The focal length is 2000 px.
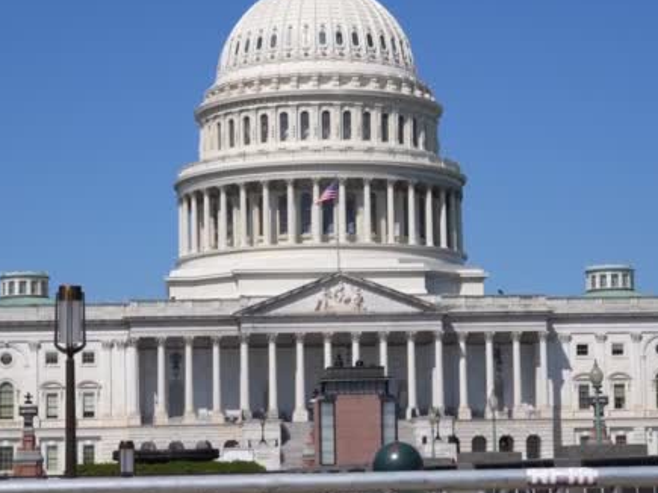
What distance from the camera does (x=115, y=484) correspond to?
22.4m

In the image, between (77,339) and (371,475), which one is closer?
(371,475)

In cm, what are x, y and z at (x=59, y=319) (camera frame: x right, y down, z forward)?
(-484, 132, 3587)

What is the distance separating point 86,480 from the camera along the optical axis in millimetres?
22631

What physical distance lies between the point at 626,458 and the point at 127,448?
58.4ft

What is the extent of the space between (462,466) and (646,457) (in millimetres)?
7623

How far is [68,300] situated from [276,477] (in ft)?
45.3

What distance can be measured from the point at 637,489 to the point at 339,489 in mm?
4326

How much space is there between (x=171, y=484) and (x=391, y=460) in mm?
8825

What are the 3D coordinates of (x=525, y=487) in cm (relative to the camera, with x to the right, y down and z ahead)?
(235, 288, 2384)

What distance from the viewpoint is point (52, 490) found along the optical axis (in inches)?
896

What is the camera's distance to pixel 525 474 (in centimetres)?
2312

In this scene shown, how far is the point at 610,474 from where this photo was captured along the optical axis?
2286cm

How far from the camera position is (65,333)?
35.5 meters

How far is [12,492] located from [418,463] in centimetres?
989

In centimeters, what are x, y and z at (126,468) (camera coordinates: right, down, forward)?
(-714, 781, 7031)

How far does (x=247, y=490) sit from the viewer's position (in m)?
23.1

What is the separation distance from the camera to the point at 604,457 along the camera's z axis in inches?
3004

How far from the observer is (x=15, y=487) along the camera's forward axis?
22.4 meters
